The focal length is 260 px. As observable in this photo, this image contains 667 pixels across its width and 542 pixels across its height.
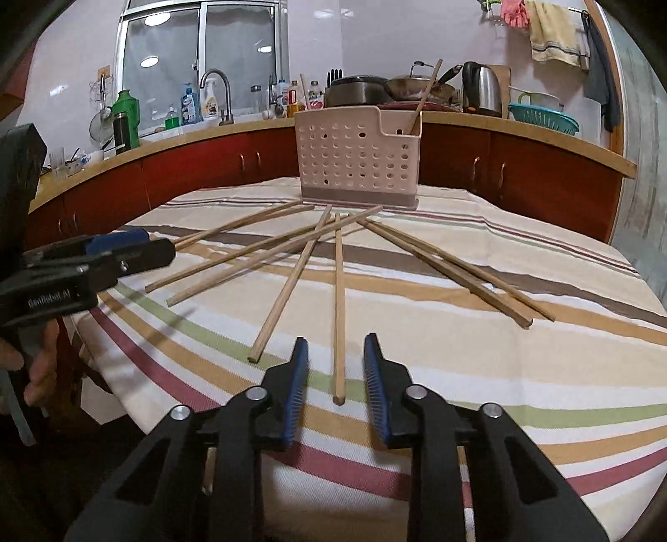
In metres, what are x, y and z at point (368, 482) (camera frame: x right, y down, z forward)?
(0.013, 0.079, 0.077)

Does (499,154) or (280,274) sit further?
(499,154)

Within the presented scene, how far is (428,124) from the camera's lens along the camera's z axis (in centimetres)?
63.5

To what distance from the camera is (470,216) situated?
1.024 ft

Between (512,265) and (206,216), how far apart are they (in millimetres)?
428

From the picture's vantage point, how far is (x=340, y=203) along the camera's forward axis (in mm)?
367

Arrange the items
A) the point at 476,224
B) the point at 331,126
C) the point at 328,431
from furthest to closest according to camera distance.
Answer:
1. the point at 331,126
2. the point at 476,224
3. the point at 328,431

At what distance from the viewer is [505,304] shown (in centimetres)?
15.4

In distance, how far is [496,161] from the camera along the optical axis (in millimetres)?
525

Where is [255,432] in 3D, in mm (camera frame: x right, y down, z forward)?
(-24, 46, 65)

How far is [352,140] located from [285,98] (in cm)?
126.0

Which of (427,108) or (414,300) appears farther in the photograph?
(427,108)

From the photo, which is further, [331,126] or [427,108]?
[427,108]

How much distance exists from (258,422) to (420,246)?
21.6 centimetres

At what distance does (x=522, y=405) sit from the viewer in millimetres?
94

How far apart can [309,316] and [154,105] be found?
170.8 centimetres

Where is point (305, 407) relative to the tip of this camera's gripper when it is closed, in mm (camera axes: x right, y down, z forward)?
(-15, 23, -19)

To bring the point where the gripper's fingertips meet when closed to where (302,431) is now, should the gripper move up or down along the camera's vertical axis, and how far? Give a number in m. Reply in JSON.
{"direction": "down", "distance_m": 0.030}

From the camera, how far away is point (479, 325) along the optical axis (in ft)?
0.482

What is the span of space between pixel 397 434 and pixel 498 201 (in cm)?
71.0

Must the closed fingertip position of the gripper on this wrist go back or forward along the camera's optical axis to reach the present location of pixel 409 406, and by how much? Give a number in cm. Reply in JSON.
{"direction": "back", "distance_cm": 5.4}

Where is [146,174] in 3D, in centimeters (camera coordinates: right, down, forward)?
(-63.6, -36.2, 63.0)

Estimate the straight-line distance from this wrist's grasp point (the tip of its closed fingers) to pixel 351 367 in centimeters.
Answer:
1.1

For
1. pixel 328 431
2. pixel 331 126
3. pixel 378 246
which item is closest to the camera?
pixel 328 431

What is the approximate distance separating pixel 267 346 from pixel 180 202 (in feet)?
1.763

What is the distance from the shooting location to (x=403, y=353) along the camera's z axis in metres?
0.135

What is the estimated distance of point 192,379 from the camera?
0.397 ft
